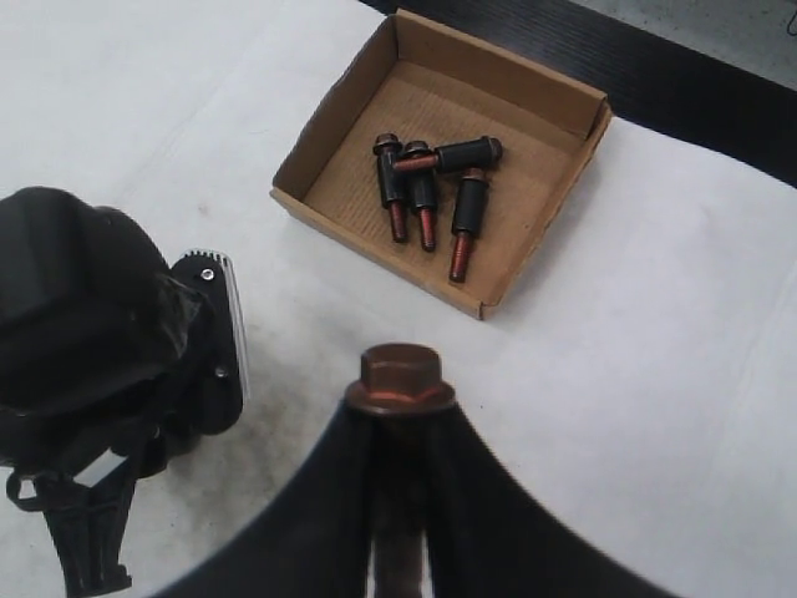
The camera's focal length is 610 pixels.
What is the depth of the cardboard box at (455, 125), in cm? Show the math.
True size ≈ 16.0 cm
Opposite edges: (378, 263), (500, 48)
Apparent size = √((500 − 378)² + (263 − 48)²) = 247 px
Depth = focal length × true size / apparent size = 610 × 16.0 / 247 = 39.5 cm
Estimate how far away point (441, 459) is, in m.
0.093
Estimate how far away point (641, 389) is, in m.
0.357
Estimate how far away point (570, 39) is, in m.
0.434
